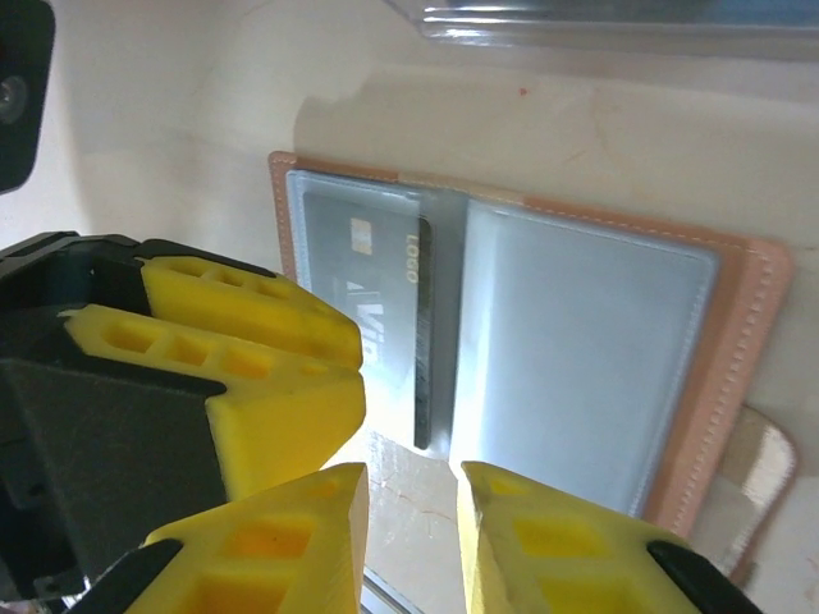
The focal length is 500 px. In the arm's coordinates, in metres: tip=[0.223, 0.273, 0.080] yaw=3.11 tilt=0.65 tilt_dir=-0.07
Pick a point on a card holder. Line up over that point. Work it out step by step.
Card holder: pixel (576, 346)
Spot straight below the gripper: (547, 356)
Gap right in the image ≈ 0.007 m
Gap up in the image ≈ 0.005 m
Image right, in the arm's axes = (cos(yaw), sin(yaw)) = (cos(3.11), sin(3.11)) = (-1.000, 0.032)
Image up, in the arm's axes = (-sin(yaw), cos(yaw)) = (-0.032, -1.000)
Move = gap right × image right + gap up × image up = 0.007 × (-1.000, 0.032) + 0.005 × (-0.032, -1.000) = (-0.007, -0.005) m
New position = tip + move = (0.223, 0.273) + (-0.007, -0.005) = (0.216, 0.268) m
Distance to move = √((-0.007)² + (-0.005)²) = 0.009 m
Lined up to begin with (within 0.02 m)? 0.009 < 0.02, so yes
